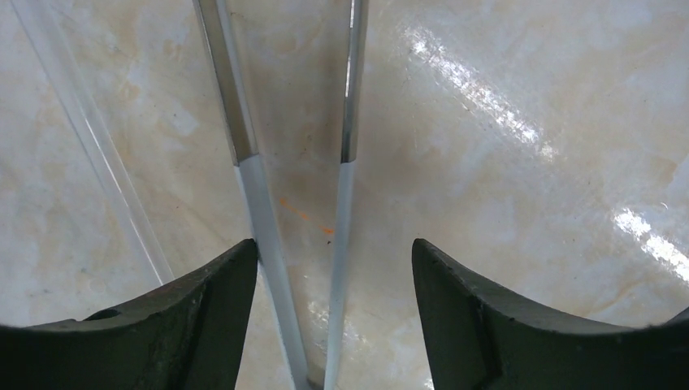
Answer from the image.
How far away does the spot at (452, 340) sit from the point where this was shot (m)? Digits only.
0.095
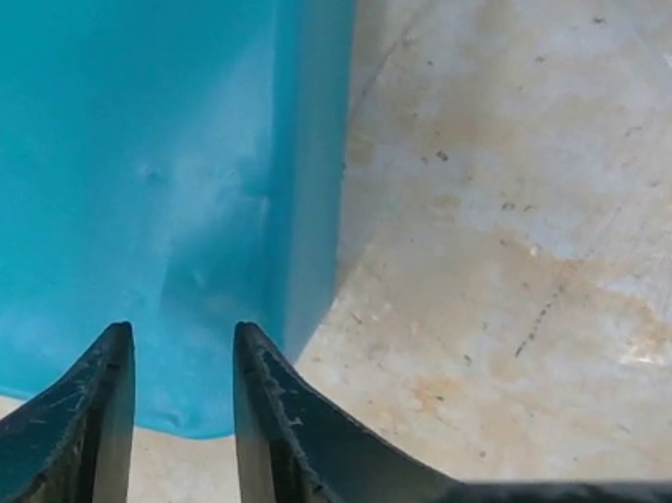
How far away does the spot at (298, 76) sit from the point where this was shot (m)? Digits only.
0.147
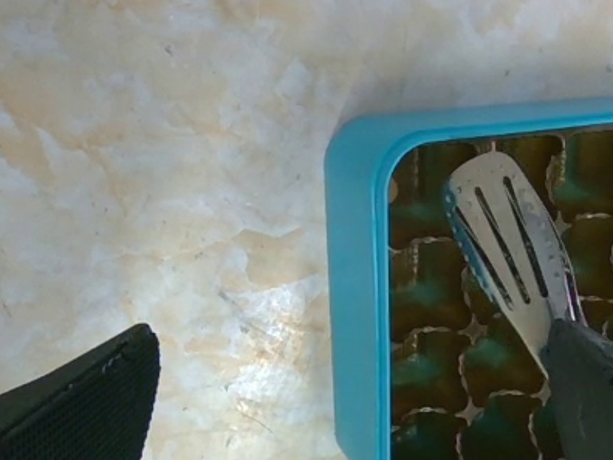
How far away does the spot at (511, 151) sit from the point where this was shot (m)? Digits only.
0.288
